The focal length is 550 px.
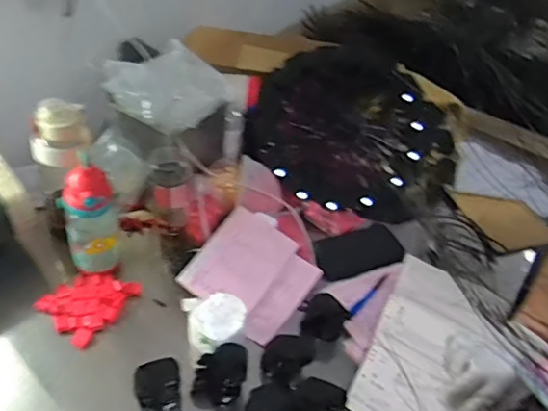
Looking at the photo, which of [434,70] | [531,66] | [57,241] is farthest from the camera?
[434,70]

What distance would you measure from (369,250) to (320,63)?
15.70 inches

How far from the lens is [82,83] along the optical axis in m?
1.041

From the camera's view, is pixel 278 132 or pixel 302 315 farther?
pixel 278 132

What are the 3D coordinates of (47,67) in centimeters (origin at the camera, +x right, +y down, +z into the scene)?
(-42.5, -25.9, 100.2)

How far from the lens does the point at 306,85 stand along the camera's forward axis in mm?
1117

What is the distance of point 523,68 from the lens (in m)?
1.560

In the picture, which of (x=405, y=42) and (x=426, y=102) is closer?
(x=426, y=102)

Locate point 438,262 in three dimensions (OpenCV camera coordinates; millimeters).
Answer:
(285, 98, 992)

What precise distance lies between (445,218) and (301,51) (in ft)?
1.463

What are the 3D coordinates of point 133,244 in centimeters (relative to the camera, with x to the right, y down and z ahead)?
(-26.0, 7.3, 101.0)

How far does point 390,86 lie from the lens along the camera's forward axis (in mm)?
1144

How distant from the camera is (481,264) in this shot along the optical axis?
0.970 m

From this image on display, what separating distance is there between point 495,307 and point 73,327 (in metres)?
0.673

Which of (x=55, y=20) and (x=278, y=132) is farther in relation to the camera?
(x=278, y=132)

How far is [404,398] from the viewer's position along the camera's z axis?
31.38 inches

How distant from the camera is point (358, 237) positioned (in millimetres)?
1029

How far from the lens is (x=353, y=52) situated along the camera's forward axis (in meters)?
1.133

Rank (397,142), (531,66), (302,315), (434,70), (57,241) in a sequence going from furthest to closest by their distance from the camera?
(434,70), (531,66), (397,142), (57,241), (302,315)

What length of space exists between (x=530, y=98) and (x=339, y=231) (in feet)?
2.868

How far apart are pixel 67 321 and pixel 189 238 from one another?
231 millimetres

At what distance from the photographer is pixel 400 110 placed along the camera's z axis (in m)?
1.106

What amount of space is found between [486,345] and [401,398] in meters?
0.155
